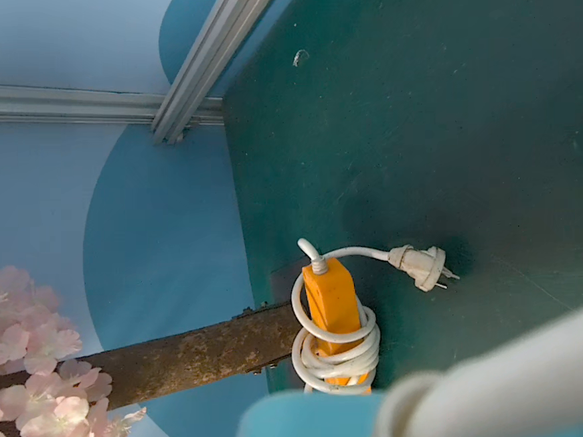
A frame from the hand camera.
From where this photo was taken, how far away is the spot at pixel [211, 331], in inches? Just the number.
21.1

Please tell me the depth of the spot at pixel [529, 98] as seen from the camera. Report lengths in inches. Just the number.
10.5

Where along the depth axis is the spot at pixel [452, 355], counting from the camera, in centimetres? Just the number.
35.0

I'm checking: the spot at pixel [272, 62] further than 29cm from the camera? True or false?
true

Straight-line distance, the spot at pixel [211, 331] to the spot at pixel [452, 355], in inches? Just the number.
11.1

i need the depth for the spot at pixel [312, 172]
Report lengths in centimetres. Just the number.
52.5

